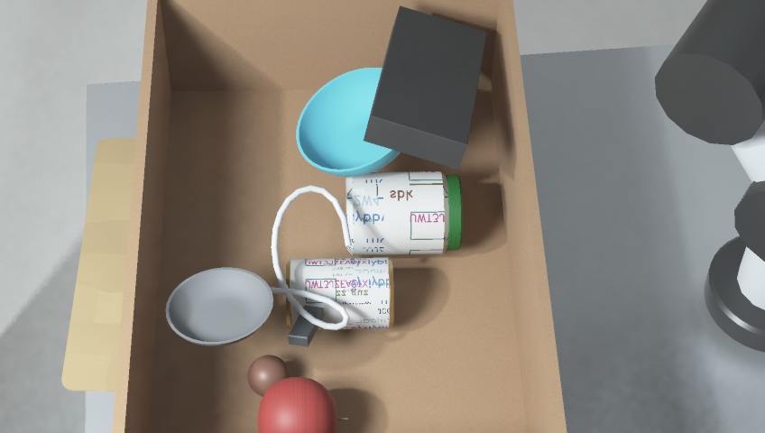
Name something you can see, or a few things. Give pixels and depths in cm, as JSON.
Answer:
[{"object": "bowl", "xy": [342, 126], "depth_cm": 172.3}]

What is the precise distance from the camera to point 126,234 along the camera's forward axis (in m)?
1.72

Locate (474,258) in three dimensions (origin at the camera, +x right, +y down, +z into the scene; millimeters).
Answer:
(101, 46, 1710)

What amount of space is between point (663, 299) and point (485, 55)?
360mm

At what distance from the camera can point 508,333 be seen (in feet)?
5.41

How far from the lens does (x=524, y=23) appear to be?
2968 millimetres

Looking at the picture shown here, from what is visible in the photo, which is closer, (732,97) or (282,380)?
(732,97)

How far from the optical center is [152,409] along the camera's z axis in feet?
5.19

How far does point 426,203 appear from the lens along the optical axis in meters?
1.65

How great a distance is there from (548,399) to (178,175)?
56.4 centimetres

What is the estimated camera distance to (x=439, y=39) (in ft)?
5.54

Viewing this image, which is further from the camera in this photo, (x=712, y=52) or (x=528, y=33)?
(x=528, y=33)

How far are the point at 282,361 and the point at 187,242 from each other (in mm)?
211

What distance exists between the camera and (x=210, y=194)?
1758 mm

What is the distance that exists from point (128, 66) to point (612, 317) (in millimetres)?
1453

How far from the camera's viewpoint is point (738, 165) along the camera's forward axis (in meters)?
1.80

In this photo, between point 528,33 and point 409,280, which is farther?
point 528,33

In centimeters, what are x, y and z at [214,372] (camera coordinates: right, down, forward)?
(-17.3, 16.0, 161.2)
